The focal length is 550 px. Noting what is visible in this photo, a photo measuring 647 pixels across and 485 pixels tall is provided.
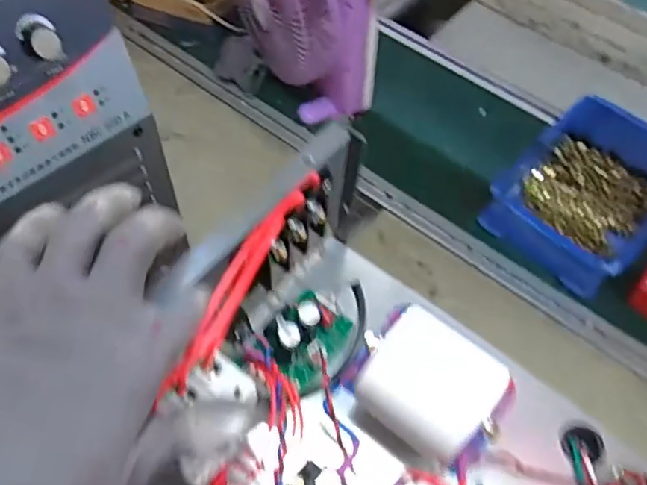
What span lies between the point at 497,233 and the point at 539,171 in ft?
0.52

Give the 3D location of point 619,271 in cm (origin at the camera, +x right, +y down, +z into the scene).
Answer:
(39.8, 4.3, 75.8)

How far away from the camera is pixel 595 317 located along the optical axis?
0.80 metres

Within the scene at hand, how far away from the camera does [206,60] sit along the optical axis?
1.08 meters

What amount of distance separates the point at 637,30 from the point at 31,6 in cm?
51.3

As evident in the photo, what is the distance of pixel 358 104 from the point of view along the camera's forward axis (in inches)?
37.60

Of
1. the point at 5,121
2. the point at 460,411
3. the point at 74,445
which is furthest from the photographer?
the point at 5,121

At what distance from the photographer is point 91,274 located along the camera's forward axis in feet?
0.74

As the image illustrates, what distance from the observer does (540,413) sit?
393 millimetres

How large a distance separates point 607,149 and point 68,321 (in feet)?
3.01

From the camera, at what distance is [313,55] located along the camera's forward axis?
0.88m

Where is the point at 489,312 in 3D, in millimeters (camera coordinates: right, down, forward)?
(238, 104, 798)

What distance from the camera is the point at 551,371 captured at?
77.5 centimetres

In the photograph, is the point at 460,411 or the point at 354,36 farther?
the point at 354,36

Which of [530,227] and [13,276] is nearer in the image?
[13,276]

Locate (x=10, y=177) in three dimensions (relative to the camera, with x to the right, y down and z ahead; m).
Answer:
(-0.251, -0.050, 0.438)

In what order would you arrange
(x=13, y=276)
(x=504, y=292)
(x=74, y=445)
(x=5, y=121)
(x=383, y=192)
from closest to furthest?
(x=74, y=445)
(x=13, y=276)
(x=5, y=121)
(x=504, y=292)
(x=383, y=192)

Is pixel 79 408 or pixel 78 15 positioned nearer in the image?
pixel 79 408

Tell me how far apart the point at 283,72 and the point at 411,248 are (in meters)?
0.36

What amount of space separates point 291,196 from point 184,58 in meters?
0.89

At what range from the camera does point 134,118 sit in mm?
498

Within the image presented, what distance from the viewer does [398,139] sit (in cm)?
91.9

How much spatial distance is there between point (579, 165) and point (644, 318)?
275 mm
